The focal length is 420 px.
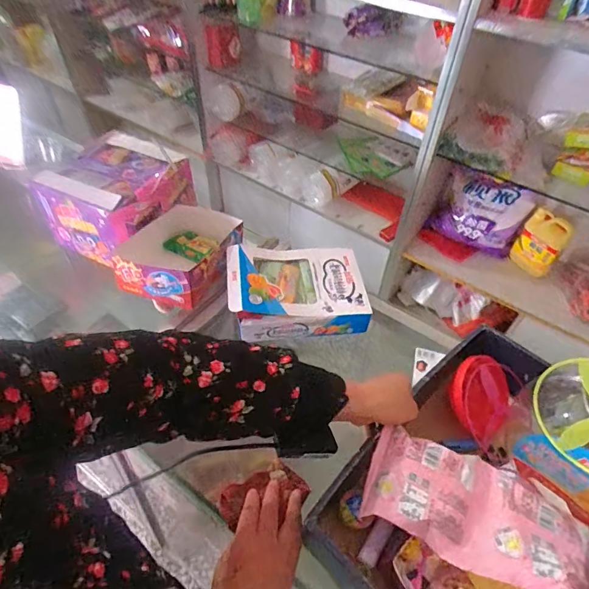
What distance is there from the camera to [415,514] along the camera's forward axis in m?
0.414

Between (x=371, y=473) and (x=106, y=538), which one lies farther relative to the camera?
(x=371, y=473)

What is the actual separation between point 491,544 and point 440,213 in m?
1.262

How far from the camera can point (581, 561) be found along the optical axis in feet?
1.303

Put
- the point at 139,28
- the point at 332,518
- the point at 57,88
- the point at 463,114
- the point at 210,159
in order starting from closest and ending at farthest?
1. the point at 332,518
2. the point at 463,114
3. the point at 139,28
4. the point at 210,159
5. the point at 57,88

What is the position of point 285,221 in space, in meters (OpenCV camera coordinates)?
(-0.041, -0.317, 1.813)

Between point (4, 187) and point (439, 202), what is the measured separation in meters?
1.305

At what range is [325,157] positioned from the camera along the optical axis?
5.713ft

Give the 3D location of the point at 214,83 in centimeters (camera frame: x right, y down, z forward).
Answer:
(-31.3, -82.8, 162.7)

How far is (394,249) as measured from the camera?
1536 mm

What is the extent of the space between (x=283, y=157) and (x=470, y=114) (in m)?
0.701

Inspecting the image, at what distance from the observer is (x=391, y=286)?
1.696 metres

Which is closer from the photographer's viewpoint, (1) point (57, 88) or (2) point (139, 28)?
(2) point (139, 28)

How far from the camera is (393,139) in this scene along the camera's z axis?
1.398m

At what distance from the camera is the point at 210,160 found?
1910 millimetres

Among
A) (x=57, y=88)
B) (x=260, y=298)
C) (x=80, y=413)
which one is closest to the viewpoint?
(x=80, y=413)

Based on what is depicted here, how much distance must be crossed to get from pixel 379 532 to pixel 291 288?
14.29 inches

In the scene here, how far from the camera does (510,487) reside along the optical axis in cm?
45.5

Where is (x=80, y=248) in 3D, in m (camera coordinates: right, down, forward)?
(-0.396, -0.085, 0.768)

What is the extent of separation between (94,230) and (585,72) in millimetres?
1372

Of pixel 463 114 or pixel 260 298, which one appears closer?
pixel 260 298

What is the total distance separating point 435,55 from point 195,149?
1276mm

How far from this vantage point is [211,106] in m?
1.729
